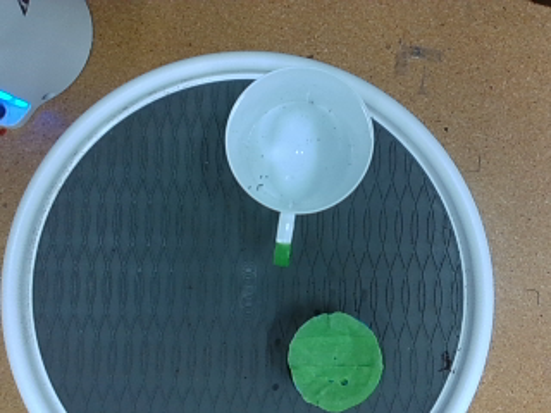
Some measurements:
**Question:** How much extra depth does the spot at 83,71 have over the spot at 319,271?
**Answer:** About 18.6cm.

**Question:** The spot at 221,360 vs the spot at 465,18: is the first one nearer the camera?
**Answer:** Yep.

**Question:** How far does the spot at 92,291 sit from the spot at 83,71?
**Answer:** About 27.4cm.

